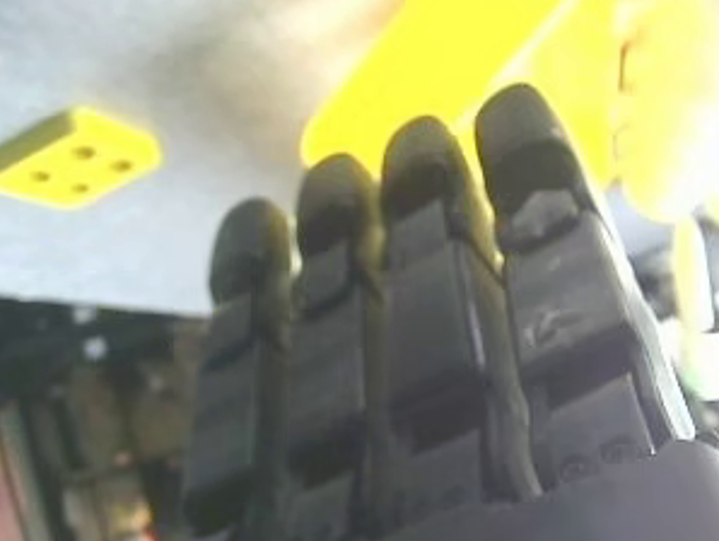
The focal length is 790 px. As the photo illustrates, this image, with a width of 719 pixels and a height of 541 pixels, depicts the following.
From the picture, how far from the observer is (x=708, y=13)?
0.709 ft

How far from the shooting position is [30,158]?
251 millimetres

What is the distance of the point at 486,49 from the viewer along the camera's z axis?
0.679 ft

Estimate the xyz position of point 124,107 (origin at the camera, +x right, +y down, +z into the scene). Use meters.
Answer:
(-0.073, -0.049, 0.255)

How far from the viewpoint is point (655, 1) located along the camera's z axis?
0.232 metres

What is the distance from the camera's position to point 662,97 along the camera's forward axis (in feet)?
0.937

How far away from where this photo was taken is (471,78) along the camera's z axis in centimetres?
20.6

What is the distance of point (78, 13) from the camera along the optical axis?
208mm

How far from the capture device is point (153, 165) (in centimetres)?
28.6

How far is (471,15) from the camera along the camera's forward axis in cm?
21.3
